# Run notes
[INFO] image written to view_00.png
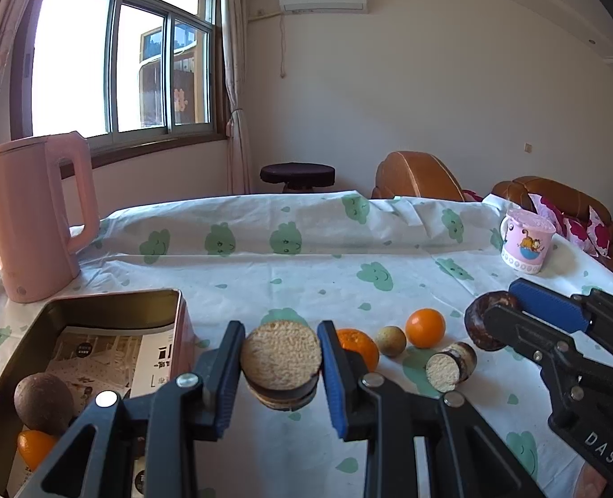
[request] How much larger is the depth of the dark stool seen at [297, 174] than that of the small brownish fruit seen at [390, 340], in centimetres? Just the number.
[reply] 180
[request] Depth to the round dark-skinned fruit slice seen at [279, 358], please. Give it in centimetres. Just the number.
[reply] 10
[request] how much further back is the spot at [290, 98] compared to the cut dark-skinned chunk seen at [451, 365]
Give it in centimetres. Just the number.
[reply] 210
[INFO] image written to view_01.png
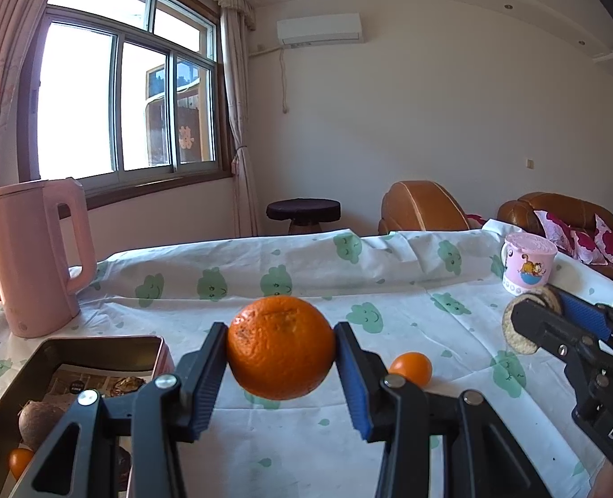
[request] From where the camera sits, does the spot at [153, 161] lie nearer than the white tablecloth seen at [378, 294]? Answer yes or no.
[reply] No
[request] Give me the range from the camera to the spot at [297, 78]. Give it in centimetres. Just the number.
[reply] 225
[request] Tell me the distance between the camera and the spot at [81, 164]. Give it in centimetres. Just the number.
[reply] 95
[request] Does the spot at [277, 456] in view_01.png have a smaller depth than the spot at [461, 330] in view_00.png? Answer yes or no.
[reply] Yes
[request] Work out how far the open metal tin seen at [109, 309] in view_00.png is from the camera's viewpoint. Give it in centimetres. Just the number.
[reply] 20
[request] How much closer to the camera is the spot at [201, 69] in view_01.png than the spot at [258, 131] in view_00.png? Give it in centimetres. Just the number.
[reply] 55
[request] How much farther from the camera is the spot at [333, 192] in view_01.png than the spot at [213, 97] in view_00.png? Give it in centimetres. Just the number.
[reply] 58
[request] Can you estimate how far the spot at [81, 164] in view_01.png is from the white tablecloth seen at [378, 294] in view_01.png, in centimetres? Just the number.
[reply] 141
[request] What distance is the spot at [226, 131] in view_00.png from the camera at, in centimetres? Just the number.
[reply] 215
